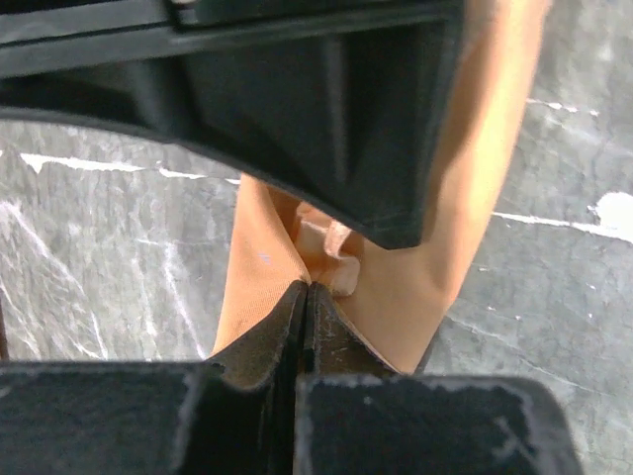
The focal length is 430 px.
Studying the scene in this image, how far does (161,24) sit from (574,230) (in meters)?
0.126

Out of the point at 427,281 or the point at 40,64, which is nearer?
the point at 40,64

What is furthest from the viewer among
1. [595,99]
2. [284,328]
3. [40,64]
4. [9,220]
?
[9,220]

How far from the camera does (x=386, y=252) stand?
0.154 metres

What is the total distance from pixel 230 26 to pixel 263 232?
3.64 inches

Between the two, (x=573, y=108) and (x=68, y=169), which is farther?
(x=68, y=169)

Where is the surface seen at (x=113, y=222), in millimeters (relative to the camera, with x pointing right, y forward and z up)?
(-107, 228, 8)

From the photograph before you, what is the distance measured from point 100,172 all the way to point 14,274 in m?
0.111

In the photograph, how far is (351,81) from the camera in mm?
95

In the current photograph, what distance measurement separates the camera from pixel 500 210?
0.459 ft

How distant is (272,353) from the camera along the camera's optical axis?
85 mm

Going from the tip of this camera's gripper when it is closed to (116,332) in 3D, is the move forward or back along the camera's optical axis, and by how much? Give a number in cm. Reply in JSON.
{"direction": "forward", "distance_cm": 8.8}

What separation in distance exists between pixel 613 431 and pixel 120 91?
16.9 cm

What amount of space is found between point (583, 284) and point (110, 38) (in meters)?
0.141

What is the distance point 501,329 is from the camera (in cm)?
14.4

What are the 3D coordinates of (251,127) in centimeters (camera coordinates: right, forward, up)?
(-1.5, 10.2, 2.6)

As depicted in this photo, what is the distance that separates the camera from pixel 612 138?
0.123m

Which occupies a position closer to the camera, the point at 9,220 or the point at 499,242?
the point at 499,242

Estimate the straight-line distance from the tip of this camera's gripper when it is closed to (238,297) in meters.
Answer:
0.035

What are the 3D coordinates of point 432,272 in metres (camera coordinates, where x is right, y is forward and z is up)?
(0.041, 0.148, -0.012)

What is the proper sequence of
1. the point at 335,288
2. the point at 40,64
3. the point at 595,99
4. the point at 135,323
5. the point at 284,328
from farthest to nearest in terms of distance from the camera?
the point at 135,323
the point at 335,288
the point at 595,99
the point at 284,328
the point at 40,64

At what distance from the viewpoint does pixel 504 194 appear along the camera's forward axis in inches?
5.46

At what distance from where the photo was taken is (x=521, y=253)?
0.138 metres

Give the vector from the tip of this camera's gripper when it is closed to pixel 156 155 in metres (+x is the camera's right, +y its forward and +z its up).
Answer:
(-0.075, 0.058, 0.058)

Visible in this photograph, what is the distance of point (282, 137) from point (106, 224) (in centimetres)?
16.4

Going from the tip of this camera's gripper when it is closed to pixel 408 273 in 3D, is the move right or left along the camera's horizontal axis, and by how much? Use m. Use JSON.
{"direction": "right", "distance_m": 0.035}

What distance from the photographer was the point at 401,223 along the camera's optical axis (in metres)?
0.128
